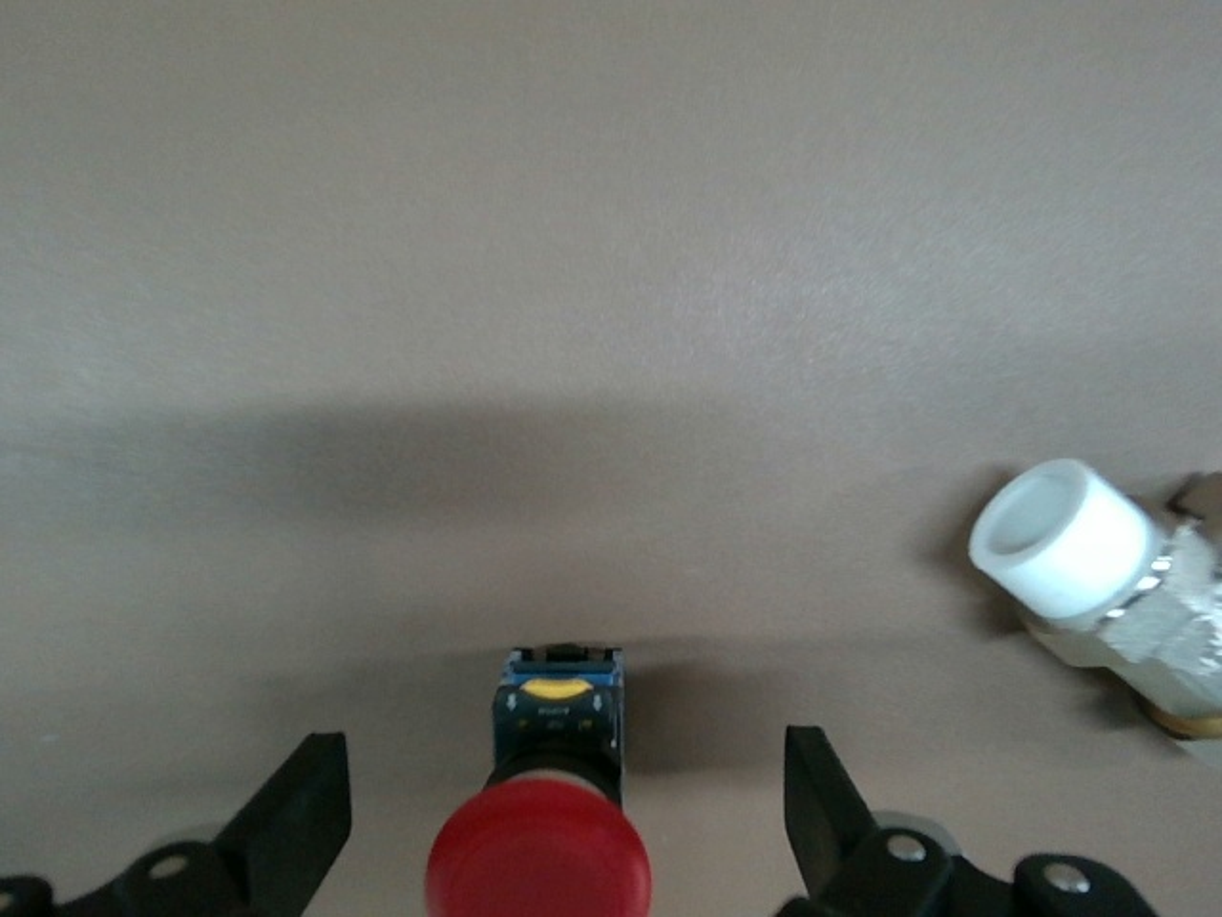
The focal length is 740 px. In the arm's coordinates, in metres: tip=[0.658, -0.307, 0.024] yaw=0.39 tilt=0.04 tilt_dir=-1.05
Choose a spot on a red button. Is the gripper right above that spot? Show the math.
Red button: pixel (541, 870)
Going straight down, the gripper lands at: (570, 746)
Gap right in the picture ≈ -0.003 m
Gap up in the picture ≈ -0.001 m
Picture right, in the arm's axes = (cos(yaw), sin(yaw)) = (cos(0.39), sin(0.39)) = (0.925, 0.380)
Picture up, in the arm's axes = (-sin(yaw), cos(yaw)) = (-0.380, 0.925)
Move = gap right × picture right + gap up × picture up = -0.003 × (0.925, 0.380) + (-0.001) × (-0.380, 0.925) = (-0.002, -0.002) m
New position = tip + move = (0.658, -0.307) + (-0.002, -0.002) = (0.656, -0.309) m
Distance to move = √((-0.002)² + (-0.002)²) = 0.003 m
Lined up (within 0.02 m)? 0.003 < 0.02, so yes
